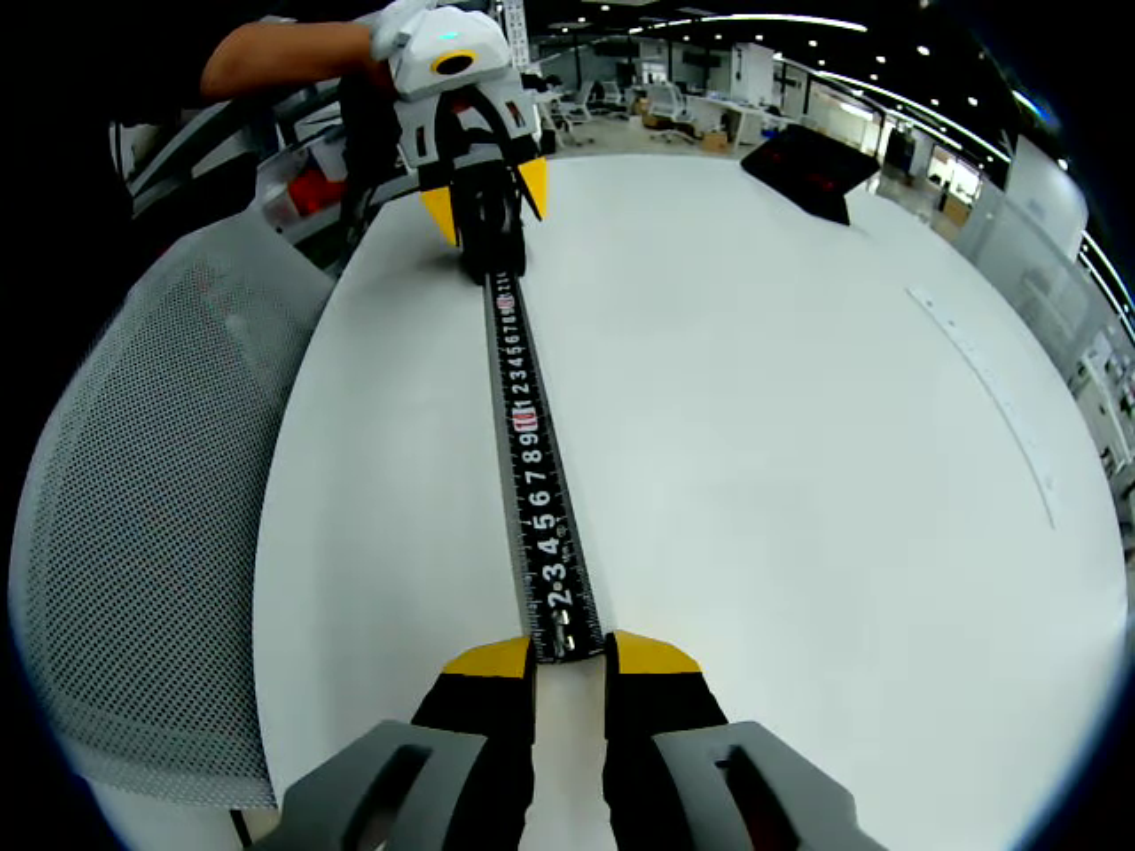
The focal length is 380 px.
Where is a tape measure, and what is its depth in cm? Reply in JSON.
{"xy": [564, 630], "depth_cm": 11.8}
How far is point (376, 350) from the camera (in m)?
0.23
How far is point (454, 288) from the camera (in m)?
0.26
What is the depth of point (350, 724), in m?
0.10
